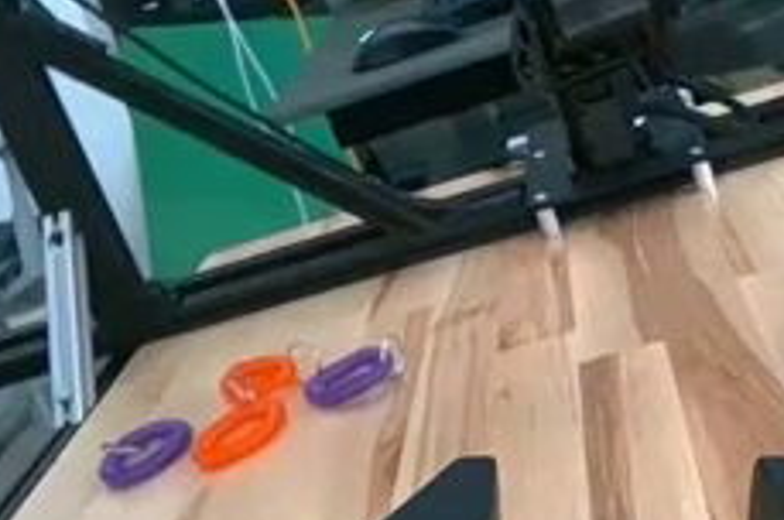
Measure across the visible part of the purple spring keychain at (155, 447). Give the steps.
Real size ≈ 5.0 cm
Endpoints: (100, 475), (189, 431)
Apparent size = √((189 - 100)² + (475 - 431)²) = 99 px
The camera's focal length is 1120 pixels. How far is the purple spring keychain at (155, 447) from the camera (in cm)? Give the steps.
Distance = focal length × real size / apparent size = 1120 × 5.0 / 99 = 56.6 cm
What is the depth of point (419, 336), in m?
0.638
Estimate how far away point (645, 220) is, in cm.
70.2
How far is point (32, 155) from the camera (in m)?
0.713
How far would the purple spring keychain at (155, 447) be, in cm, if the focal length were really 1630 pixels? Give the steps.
Distance = focal length × real size / apparent size = 1630 × 5.0 / 99 = 82.3 cm
